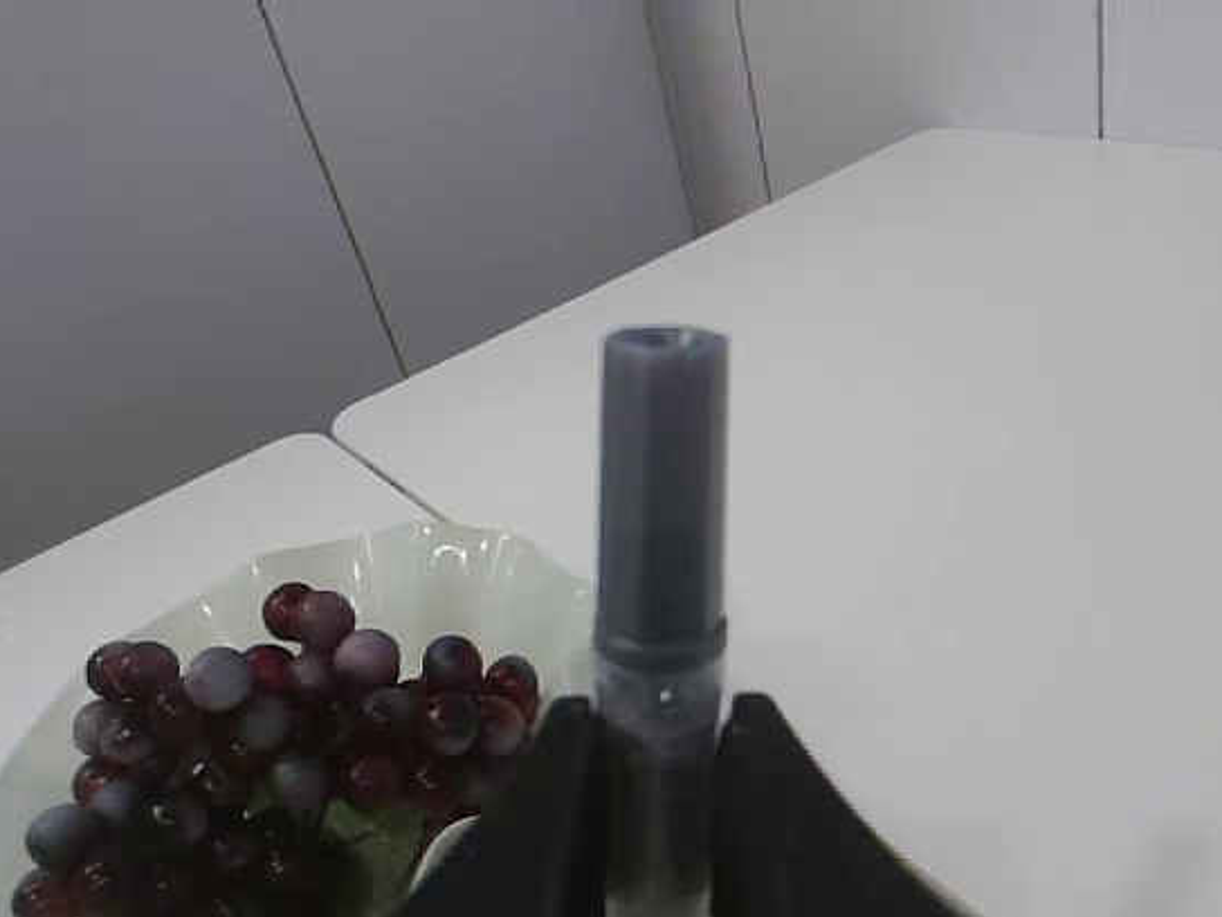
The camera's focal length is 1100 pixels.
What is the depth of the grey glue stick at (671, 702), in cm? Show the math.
Physical size ≈ 1.3 cm
Opposite edges: (591, 701), (722, 704)
Apparent size = √((722 - 591)² + (704 - 701)²) = 131 px
Distance from the camera = focal length · physical size / apparent size = 1100 · 1.3 / 131 = 10.9 cm
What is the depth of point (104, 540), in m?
0.657
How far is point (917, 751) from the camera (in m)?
0.379
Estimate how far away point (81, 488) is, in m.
0.996
